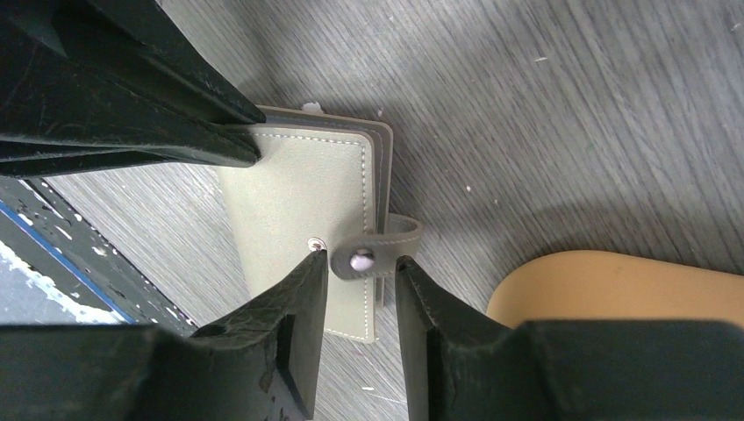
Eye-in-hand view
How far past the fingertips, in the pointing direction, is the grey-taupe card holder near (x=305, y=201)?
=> around 0.7 inches
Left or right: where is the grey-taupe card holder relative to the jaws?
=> left
